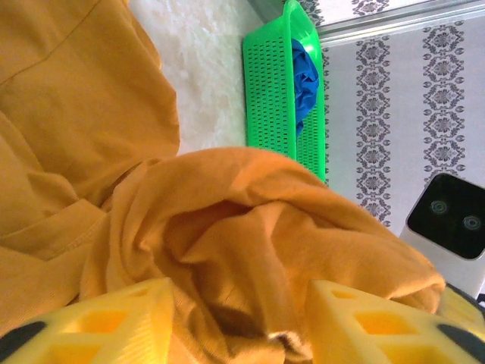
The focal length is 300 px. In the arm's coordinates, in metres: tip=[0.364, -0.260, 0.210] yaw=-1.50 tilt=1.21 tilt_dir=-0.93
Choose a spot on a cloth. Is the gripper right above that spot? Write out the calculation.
Cloth: pixel (241, 246)
Spot straight below the gripper: (146, 280)
Gap right in the image: about 0.010 m
Gap up in the image: about 0.013 m
Image right, in the arm's axes = (cos(yaw), sin(yaw)) = (cos(-1.50), sin(-1.50)) = (0.071, -0.997)
Image up, in the arm's axes = (-sin(yaw), cos(yaw)) = (0.997, 0.071)
Move = gap right * image right + gap up * image up = 0.010 * (0.071, -0.997) + 0.013 * (0.997, 0.071) = (0.014, -0.009) m
Goal = tip + move = (0.364, -0.260) + (0.014, -0.009) = (0.378, -0.269) m
Length of the move = sqrt(0.014^2 + (-0.009)^2) = 0.017 m
Lined up (within 0.02 m)? 0.017 < 0.02, so yes
